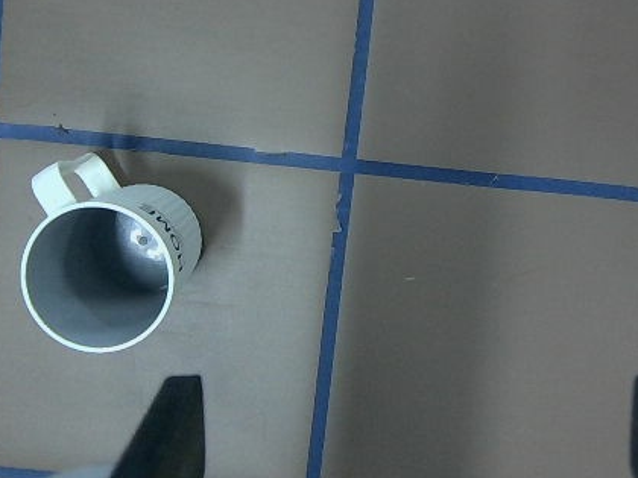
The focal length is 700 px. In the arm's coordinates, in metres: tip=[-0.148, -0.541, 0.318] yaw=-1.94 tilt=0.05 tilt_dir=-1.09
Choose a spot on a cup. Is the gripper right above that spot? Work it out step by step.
Cup: at (108, 255)
Spot straight below the gripper: (363, 192)
Offset right in the picture ~ -0.170 m
Offset up in the picture ~ -0.039 m
Picture right, in the arm's axes = (cos(yaw), sin(yaw)) = (cos(-1.94), sin(-1.94)) = (-0.361, -0.933)
Picture up, in the arm's axes = (-sin(yaw), cos(yaw)) = (0.933, -0.361)
Move = offset right * picture right + offset up * picture up = -0.170 * (-0.361, -0.933) + (-0.039) * (0.933, -0.361) = (0.025, 0.173) m
Goal = tip + move = (-0.148, -0.541) + (0.025, 0.173) = (-0.123, -0.368) m
Length of the move = sqrt(0.025**2 + 0.173**2) = 0.175 m
Lined up (within 0.02 m)? 0.175 >= 0.02, so no
